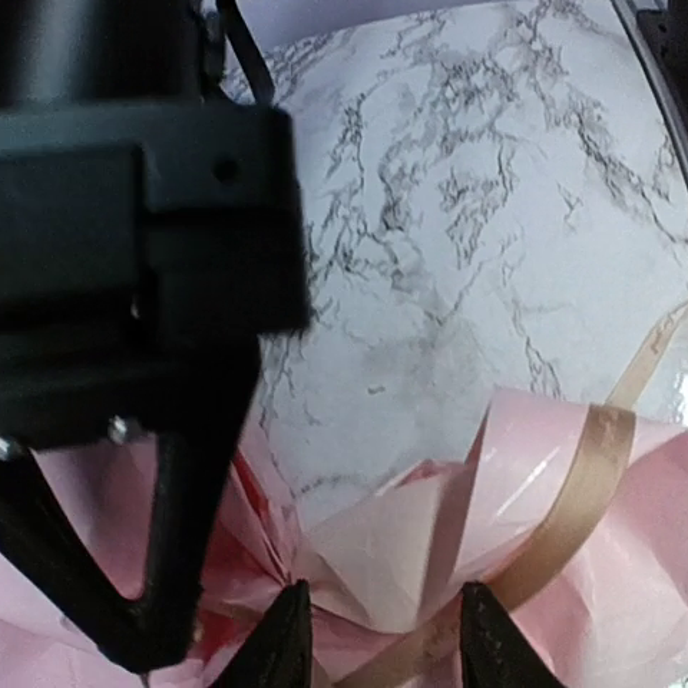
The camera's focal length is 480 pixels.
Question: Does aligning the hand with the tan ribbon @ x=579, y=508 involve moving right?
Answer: yep

